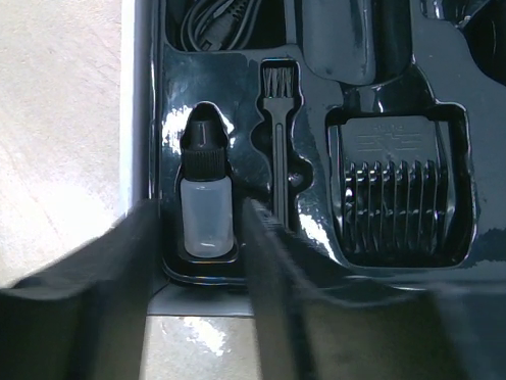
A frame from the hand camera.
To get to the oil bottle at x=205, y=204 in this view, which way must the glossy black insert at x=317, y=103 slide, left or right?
Left
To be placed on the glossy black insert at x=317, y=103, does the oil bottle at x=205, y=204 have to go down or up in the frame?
Up
